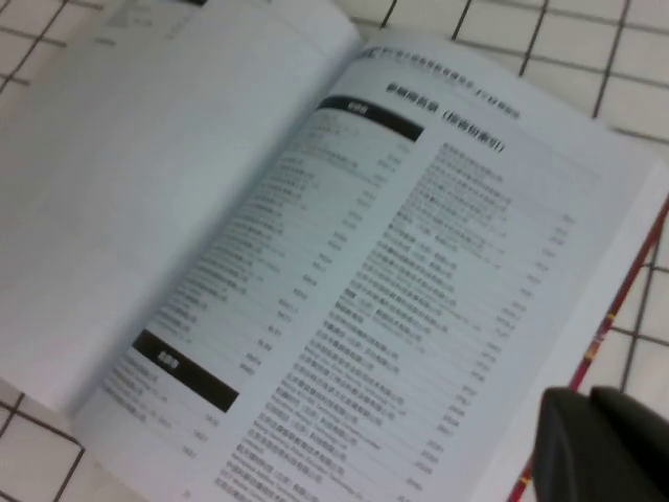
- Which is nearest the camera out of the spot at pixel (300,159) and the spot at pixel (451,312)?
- the spot at pixel (451,312)
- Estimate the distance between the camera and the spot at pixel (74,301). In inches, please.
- 14.5 in
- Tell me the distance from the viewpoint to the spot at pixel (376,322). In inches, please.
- 12.9 in
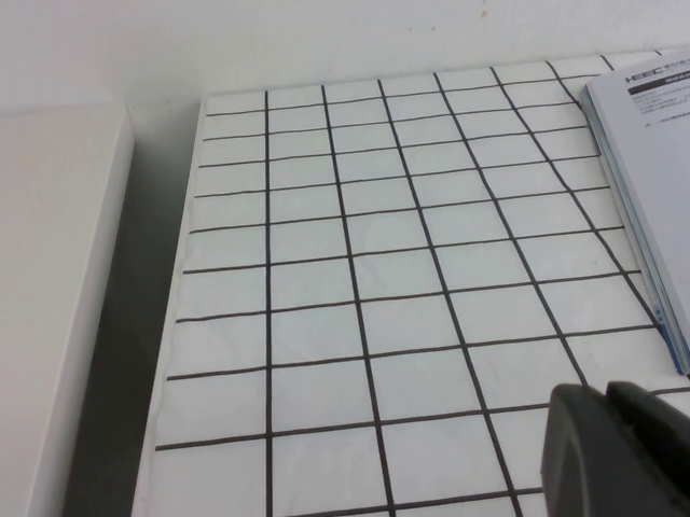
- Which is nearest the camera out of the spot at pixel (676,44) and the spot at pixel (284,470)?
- the spot at pixel (284,470)
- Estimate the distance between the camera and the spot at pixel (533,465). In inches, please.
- 11.3 in
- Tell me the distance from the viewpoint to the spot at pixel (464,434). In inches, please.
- 11.9 in
